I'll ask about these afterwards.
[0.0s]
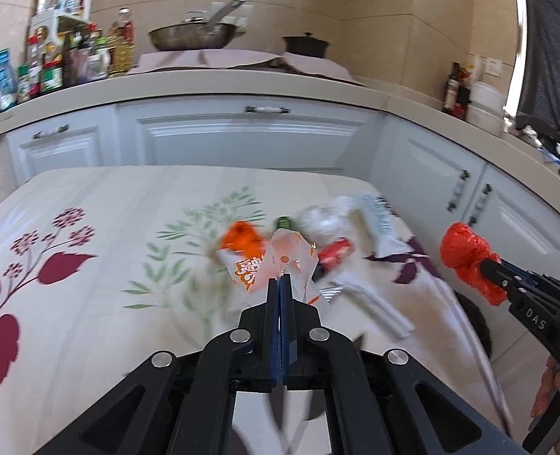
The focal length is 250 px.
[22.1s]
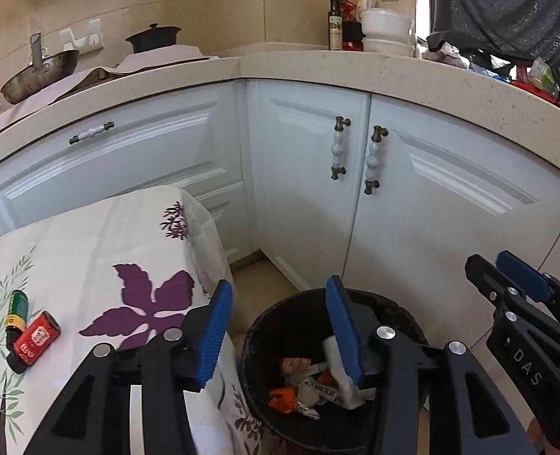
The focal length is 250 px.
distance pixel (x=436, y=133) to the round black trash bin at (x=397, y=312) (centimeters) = 27.4
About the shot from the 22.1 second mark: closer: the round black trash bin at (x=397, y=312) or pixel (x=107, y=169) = round black trash bin at (x=397, y=312)
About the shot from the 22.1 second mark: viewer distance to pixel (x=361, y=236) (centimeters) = 47.8
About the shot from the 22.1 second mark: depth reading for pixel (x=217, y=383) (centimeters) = 14.5
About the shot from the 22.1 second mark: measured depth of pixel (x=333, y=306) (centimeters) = 10.2
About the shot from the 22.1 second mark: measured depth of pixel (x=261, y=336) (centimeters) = 35.7
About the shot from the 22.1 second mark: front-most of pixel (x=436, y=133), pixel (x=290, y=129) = pixel (x=436, y=133)
